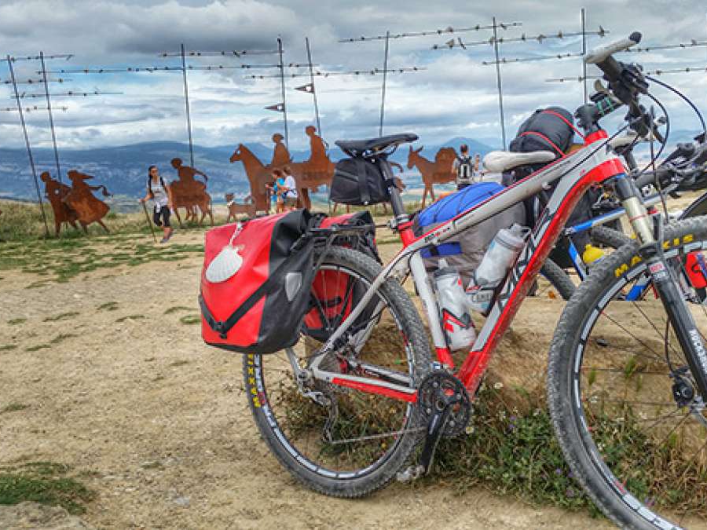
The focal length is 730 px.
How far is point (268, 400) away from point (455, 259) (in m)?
1.15

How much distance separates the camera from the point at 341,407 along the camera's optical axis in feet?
12.2

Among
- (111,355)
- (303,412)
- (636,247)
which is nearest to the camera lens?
(636,247)

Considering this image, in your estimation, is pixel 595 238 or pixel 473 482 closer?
pixel 473 482

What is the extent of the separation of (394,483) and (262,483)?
650mm

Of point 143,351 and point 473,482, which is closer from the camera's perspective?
point 473,482

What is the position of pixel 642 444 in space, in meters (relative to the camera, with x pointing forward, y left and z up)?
(2.89, -1.15, -0.71)

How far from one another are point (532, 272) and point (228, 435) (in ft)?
7.33

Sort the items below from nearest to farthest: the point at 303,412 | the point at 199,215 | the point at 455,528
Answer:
the point at 455,528, the point at 303,412, the point at 199,215

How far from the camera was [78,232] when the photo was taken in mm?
19323

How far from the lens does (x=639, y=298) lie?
314 cm

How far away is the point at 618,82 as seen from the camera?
2426 millimetres

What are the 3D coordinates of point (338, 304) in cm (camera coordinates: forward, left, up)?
(342, 7, -18)

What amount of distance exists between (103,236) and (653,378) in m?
17.5

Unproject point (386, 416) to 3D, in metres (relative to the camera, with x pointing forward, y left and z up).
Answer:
(3.52, -0.16, -0.73)

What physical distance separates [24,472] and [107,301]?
5.42 meters

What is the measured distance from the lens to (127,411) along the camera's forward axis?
495cm

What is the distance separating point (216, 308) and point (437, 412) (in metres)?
1.08

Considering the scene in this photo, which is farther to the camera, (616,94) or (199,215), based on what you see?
(199,215)

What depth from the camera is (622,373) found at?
119 inches

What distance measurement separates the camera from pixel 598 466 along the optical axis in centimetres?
254

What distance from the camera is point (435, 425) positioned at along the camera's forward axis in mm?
2934

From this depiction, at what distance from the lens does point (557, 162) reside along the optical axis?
104 inches
